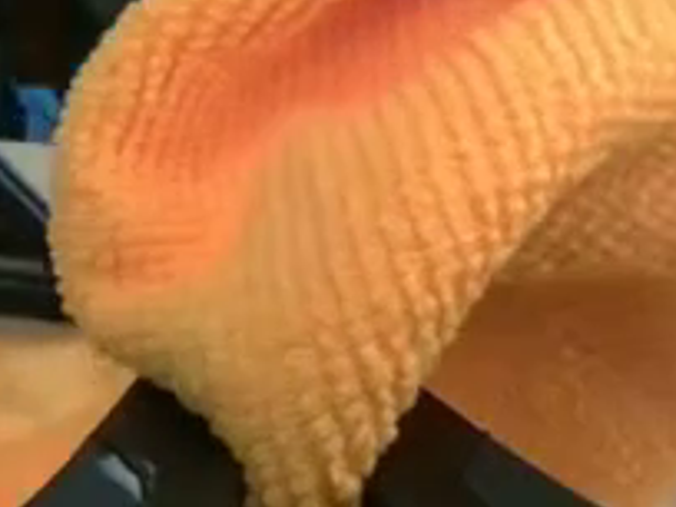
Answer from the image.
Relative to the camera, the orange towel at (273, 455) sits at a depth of 0.078m.
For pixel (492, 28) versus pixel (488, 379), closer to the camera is pixel (492, 28).
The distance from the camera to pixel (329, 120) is 0.089m.
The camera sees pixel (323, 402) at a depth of 0.079m.
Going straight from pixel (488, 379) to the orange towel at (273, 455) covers 0.039m.
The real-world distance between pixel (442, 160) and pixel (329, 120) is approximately 0.011m.
